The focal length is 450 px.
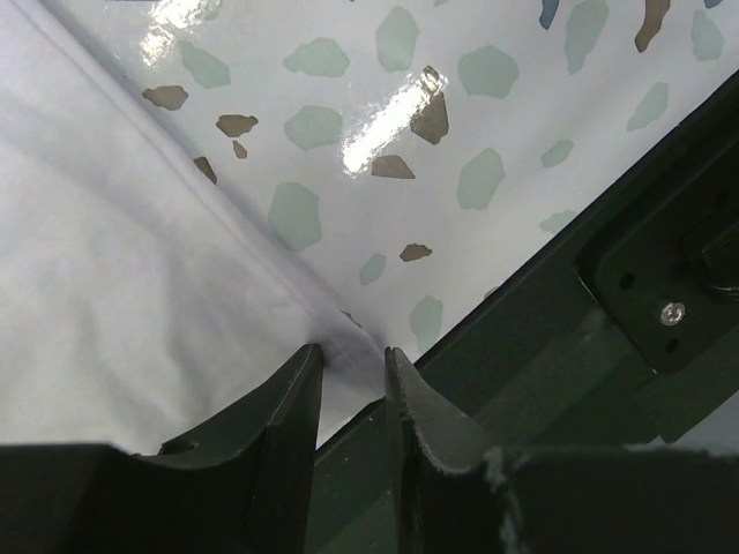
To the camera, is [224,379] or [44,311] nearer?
[44,311]

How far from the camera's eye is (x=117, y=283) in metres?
0.129

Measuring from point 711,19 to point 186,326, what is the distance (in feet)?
0.617

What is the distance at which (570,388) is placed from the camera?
179 millimetres

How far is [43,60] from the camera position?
0.347ft

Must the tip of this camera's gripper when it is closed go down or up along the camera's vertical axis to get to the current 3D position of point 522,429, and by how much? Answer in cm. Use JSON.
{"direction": "down", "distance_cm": 3.6}

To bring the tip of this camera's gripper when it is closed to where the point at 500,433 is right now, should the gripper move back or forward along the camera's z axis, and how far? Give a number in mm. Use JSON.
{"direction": "forward", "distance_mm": 32}

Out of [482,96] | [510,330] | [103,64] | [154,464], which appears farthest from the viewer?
[510,330]

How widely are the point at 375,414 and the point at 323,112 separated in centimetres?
10.6

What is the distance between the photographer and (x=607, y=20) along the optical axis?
0.131 meters

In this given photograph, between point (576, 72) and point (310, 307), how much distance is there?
0.110m

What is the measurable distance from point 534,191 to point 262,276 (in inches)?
3.59

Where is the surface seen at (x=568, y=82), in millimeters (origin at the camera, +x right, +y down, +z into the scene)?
(58, -60, 136)

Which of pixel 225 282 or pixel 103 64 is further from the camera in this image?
pixel 225 282

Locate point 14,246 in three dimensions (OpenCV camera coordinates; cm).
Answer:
(-9.7, -0.9, 11.9)

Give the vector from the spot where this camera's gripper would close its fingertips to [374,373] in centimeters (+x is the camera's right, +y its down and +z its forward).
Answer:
(0.7, 0.9, 1.2)

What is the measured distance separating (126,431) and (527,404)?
0.146 m

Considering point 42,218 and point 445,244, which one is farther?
point 445,244

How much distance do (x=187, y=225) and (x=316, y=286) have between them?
42mm

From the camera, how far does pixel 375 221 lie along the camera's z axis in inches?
5.48

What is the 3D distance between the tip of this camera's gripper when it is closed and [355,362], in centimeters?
1.0

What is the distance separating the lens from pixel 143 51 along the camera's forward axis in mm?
109

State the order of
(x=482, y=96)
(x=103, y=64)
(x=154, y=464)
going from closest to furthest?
(x=154, y=464), (x=103, y=64), (x=482, y=96)

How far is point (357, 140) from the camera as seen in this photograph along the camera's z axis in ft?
0.422

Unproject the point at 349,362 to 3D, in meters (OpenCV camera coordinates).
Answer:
(-0.010, 0.029, 0.157)

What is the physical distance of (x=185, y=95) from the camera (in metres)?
0.115

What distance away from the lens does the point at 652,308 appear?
0.529 ft
